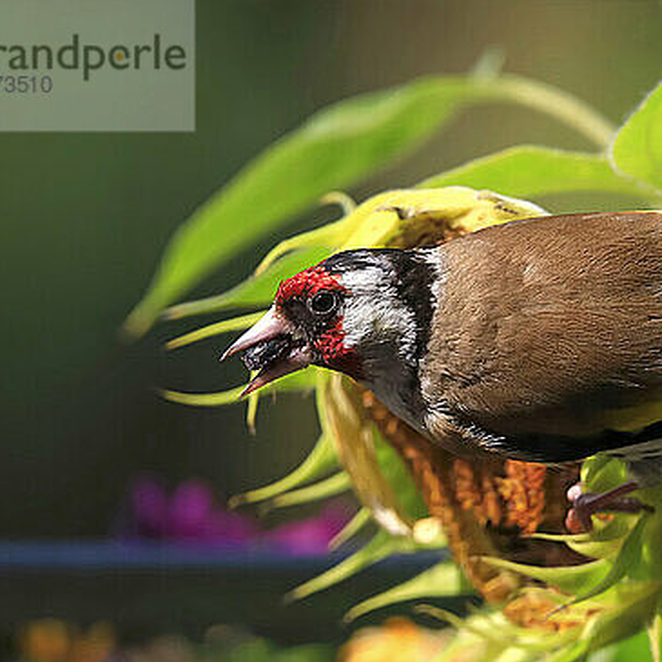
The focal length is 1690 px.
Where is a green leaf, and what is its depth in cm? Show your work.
Position in the image: (331, 169)
Endpoints: (124, 325), (526, 78)
Size in the image = sqrt((526 - 124)**2 + (325 - 78)**2) = 472 px
Actual size ~ 7.2 cm
Distance from the camera = focal length * actual size / size in the image = 1690 * 7.2 / 472 = 25.8 cm
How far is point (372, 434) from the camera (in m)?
0.194
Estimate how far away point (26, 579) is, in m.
0.319
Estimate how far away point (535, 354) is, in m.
0.161
